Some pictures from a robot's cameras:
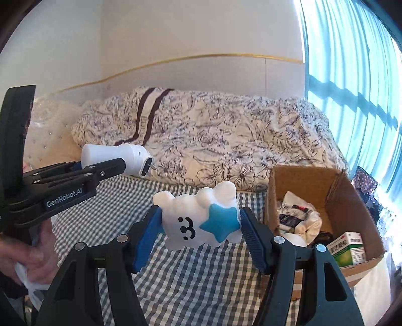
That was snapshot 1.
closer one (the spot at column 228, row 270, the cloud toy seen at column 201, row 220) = the cloud toy seen at column 201, row 220
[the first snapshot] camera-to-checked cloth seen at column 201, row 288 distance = 0.247m
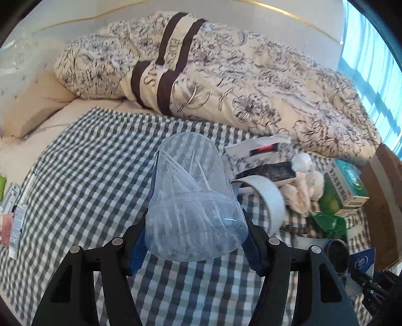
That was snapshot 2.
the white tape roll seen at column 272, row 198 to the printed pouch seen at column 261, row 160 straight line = 0.089m
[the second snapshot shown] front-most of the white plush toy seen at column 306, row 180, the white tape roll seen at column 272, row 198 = the white tape roll
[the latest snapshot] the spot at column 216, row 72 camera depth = 0.414m
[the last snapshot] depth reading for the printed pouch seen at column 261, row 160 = 0.214m
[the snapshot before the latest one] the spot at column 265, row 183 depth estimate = 0.474m
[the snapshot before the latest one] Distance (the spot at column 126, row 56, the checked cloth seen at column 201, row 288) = 1.820m
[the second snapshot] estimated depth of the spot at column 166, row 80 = 0.320m
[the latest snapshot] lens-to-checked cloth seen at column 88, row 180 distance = 0.220m
